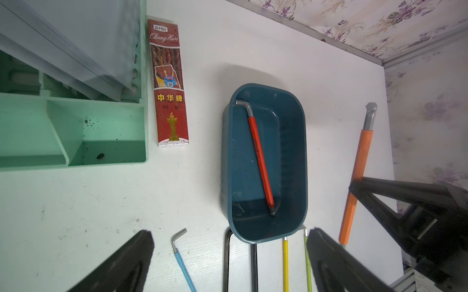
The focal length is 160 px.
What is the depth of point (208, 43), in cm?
32.5
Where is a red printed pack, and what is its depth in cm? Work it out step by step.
Location: (169, 96)
Edges: (162, 22), (173, 144)
Size in the image = √((173 - 162)² + (144 - 22)²) = 122 px
True size ≈ 19.1 cm
Depth = focal length · true size / size in the image = 160 · 19.1 / 122 = 25.0 cm
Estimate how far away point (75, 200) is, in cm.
22.2
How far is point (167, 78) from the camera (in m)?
0.27
